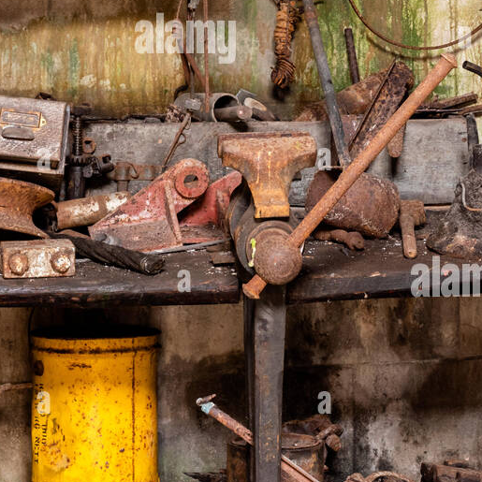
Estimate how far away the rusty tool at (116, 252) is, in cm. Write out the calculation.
Edges: (55, 236), (163, 268)
Real size across the line of sight ≈ 39.8 cm
Size in pixels = sqrt((163 - 55)^2 + (268 - 236)^2) = 113 px
Focal length ≈ 1090 px
Distance = focal length * real size / size in pixels = 1090 * 39.8 / 113 = 383.9 cm
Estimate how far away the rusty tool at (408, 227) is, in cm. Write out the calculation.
Edges: (412, 199), (412, 258)
Real size across the line of sight ≈ 22.3 cm
Size in pixels = 258 - 199 = 59 px
Distance = focal length * real size / size in pixels = 1090 * 22.3 / 59 = 412.0 cm
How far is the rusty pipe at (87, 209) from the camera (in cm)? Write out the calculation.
Edges: (56, 211), (128, 196)
Real size across the line of sight ≈ 28.6 cm
Size in pixels = sqrt((128 - 56)^2 + (211 - 196)^2) = 74 px
Distance = focal length * real size / size in pixels = 1090 * 28.6 / 74 = 421.3 cm
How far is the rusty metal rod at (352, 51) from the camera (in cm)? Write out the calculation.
Edges: (347, 26), (356, 83)
Real size across the line of sight ≈ 25.9 cm
Size in pixels = sqrt((356 - 347)^2 + (83 - 26)^2) = 58 px
Distance = focal length * real size / size in pixels = 1090 * 25.9 / 58 = 486.7 cm
